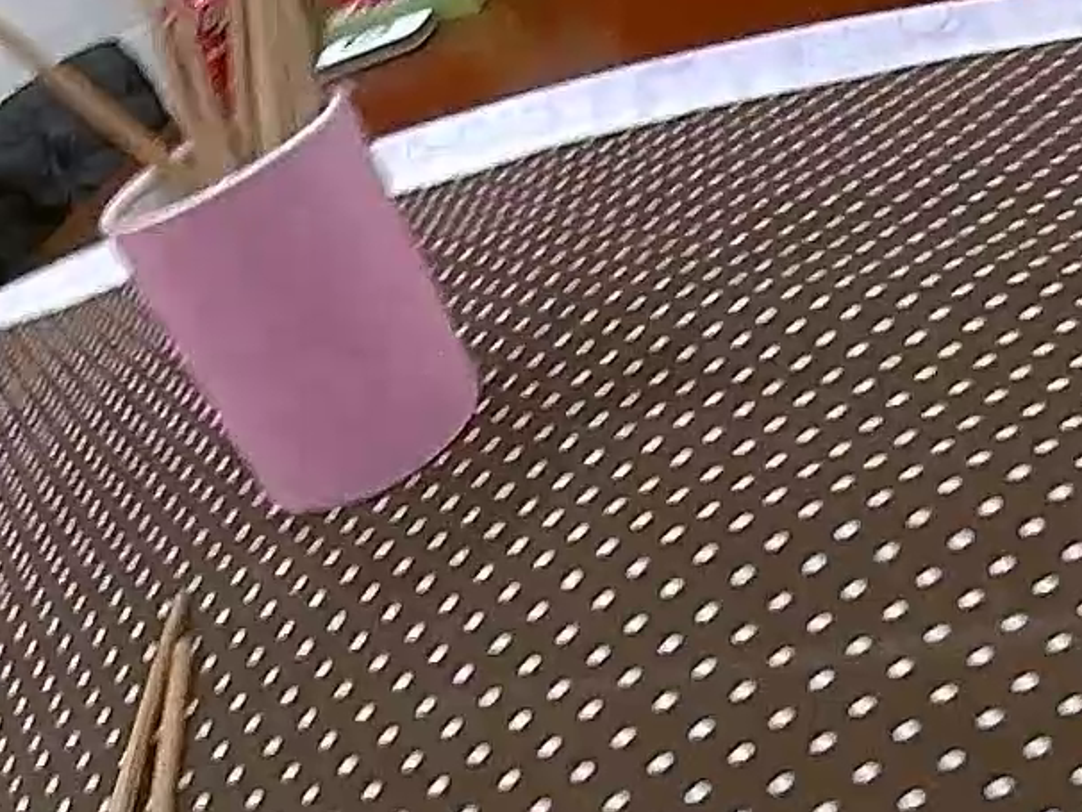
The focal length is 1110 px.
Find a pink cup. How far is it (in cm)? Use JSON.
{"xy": [284, 282], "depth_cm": 29.1}
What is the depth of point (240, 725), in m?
0.283
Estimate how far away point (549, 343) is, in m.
0.363
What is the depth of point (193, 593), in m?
0.333
